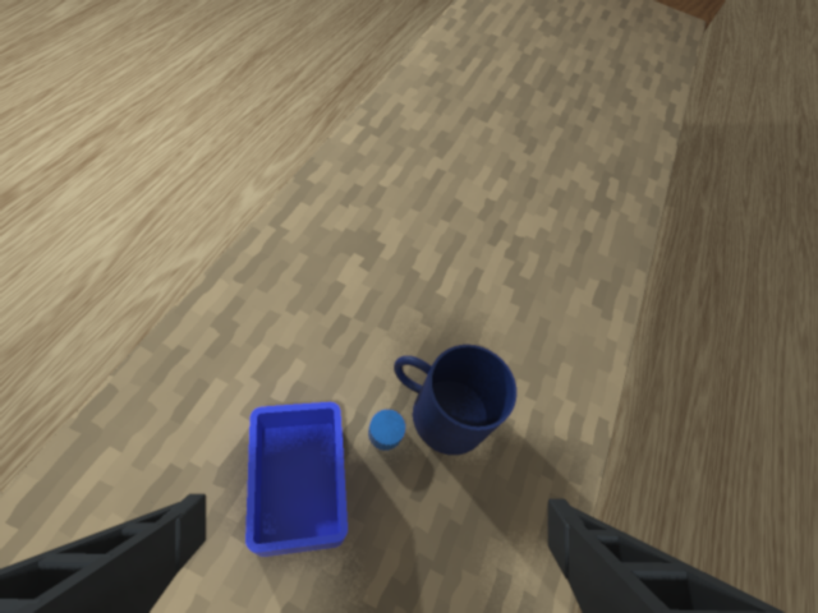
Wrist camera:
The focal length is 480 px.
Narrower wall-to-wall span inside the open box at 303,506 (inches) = 2.8
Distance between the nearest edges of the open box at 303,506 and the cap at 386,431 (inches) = 1.2
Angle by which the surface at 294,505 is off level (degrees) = 0
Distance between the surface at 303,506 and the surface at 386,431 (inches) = 4.2
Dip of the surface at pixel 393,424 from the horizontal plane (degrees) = 0
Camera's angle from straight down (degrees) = 32
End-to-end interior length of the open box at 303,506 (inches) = 4.4
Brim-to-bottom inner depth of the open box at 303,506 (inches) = 2.0
